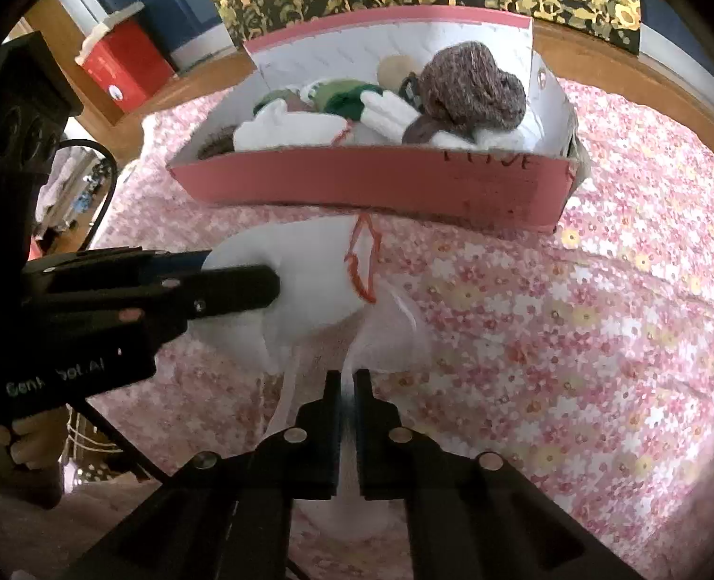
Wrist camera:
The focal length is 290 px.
nearest pick (point 323,83, point 169,121): Point 323,83.
depth at point 526,484: 5.1 centimeters.
front-most of point 466,316, point 206,392: Point 466,316.
line length point 407,116 to point 323,83: 9.1 centimeters.
